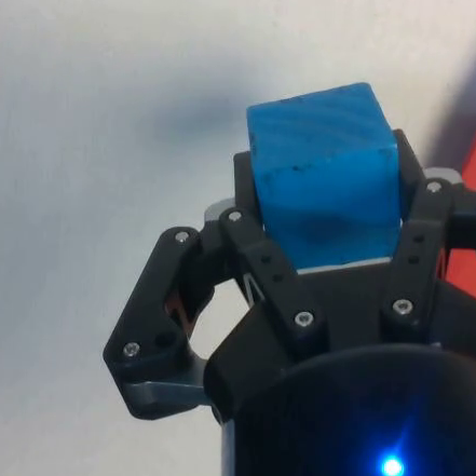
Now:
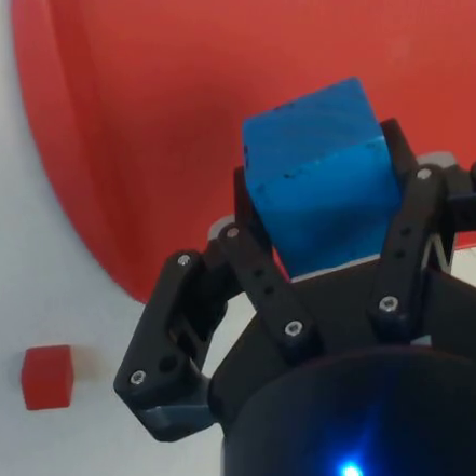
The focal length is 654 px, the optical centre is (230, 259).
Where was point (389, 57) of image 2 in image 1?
out of view
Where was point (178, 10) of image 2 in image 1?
out of view
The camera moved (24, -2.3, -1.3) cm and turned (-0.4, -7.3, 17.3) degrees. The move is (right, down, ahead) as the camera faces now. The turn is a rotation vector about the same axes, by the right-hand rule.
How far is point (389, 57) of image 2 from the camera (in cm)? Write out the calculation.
Same point in image 1: out of view, so can't triangulate
Estimated depth ≈ 35.7 cm
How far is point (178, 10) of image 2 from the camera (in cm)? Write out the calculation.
Same point in image 1: out of view, so can't triangulate
Estimated depth ≈ 33.1 cm
